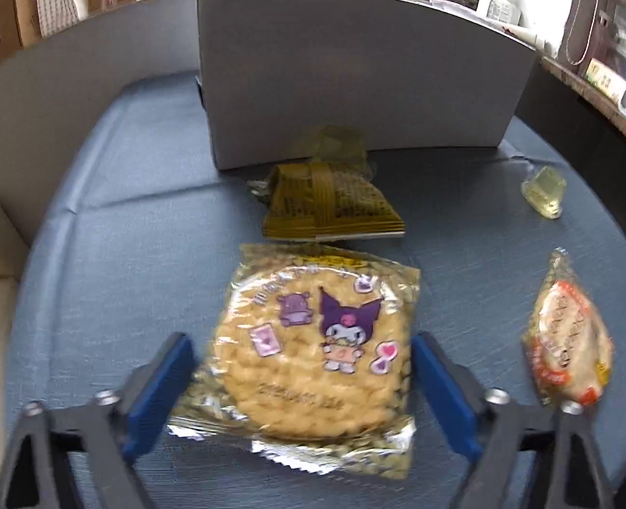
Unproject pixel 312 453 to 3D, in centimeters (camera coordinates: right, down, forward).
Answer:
(0.0, 6.5, 8.1)

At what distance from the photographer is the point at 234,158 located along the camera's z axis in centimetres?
18.6

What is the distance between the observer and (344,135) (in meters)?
0.183

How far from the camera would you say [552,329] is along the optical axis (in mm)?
112

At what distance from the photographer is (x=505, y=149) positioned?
0.850ft

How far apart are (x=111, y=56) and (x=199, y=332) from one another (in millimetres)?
434

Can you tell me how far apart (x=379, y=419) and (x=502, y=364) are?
80 millimetres

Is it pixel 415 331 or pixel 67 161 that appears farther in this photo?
pixel 67 161

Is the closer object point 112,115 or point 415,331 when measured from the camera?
point 415,331

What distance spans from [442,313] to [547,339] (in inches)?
2.45

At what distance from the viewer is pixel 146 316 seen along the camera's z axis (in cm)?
12.3

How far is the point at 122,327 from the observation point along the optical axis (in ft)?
0.387

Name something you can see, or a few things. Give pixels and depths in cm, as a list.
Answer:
- white box [357, 78]: 16.5 cm
- gold-brown packet [333, 203]: 13.5 cm
- blue table [125, 208]: 16.4 cm
- jelly cup [544, 194]: 19.7 cm
- round cracker pack [309, 343]: 10.5 cm

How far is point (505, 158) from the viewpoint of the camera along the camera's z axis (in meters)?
0.248

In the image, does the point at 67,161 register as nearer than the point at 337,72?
No

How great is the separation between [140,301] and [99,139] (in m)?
0.208

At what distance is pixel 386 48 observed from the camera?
0.150m

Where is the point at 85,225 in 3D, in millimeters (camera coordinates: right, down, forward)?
(-150, -19, 153)
